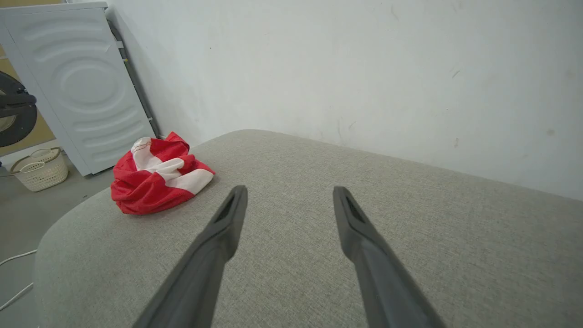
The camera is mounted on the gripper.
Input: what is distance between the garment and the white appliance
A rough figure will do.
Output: 142 cm
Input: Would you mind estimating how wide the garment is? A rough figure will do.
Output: 14 cm
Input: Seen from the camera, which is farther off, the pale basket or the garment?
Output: The pale basket
